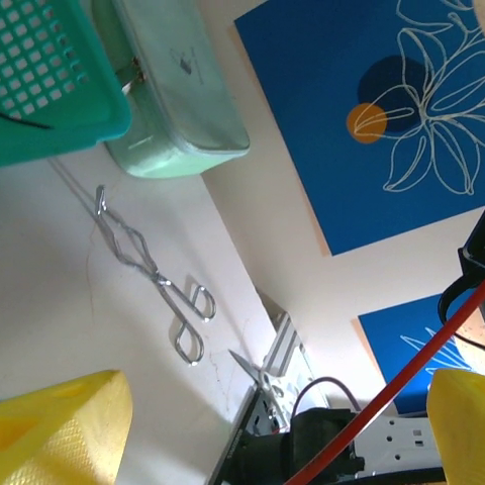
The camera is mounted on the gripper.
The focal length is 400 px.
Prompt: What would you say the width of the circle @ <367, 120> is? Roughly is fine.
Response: 63 mm

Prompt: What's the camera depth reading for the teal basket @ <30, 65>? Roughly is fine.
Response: 318 mm

